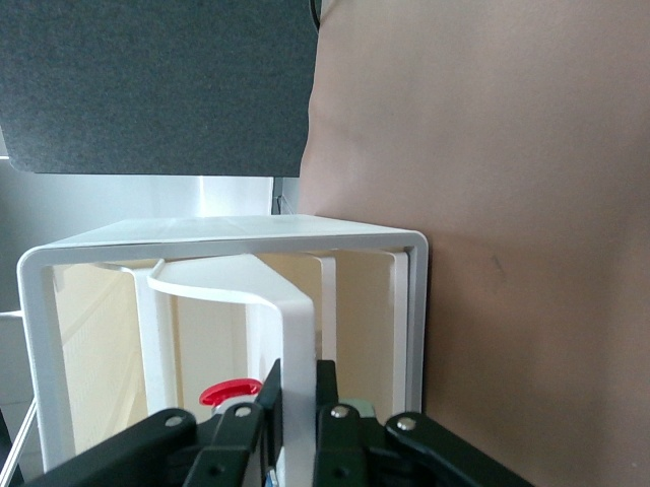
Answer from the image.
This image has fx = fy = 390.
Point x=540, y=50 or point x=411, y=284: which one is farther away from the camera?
point x=411, y=284

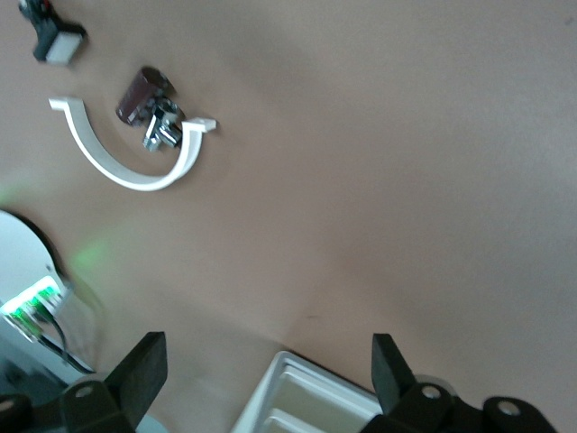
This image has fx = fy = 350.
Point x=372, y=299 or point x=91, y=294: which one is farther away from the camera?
point x=91, y=294

